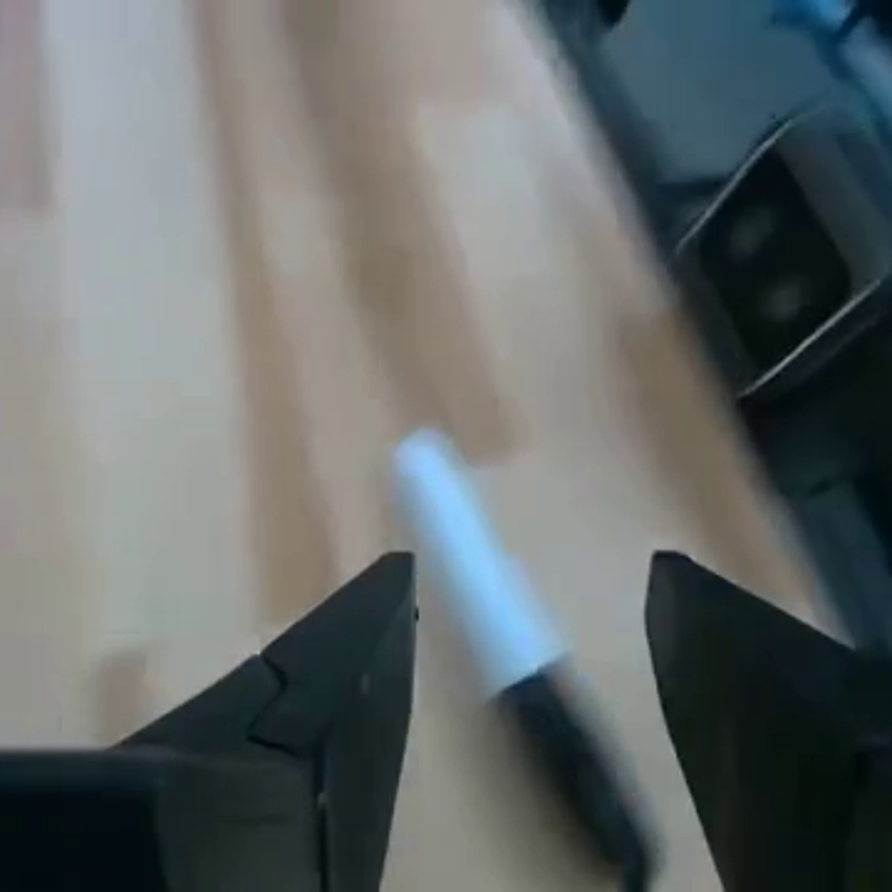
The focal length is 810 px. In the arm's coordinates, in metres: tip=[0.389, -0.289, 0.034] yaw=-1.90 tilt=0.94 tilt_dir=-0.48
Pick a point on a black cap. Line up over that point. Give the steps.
Black cap: pixel (573, 766)
Going straight down, the gripper lands at: (474, 686)
Offset right in the image ≈ 0.018 m
Offset up in the image ≈ -0.013 m
Image right, in the arm's axes = (cos(yaw), sin(yaw)) = (cos(-1.90), sin(-1.90)) = (-0.323, -0.946)
Image up, in the arm's axes = (-sin(yaw), cos(yaw)) = (0.946, -0.323)
Move = offset right × image right + offset up × image up = 0.018 × (-0.323, -0.946) + (-0.013) × (0.946, -0.323) = (-0.018, -0.013) m
New position = tip + move = (0.389, -0.289) + (-0.018, -0.013) = (0.371, -0.302) m
Distance to move = √((-0.018)² + (-0.013)²) = 0.022 m
Lined up before moving (within 0.02 m)? 0.022 ≥ 0.02, so no
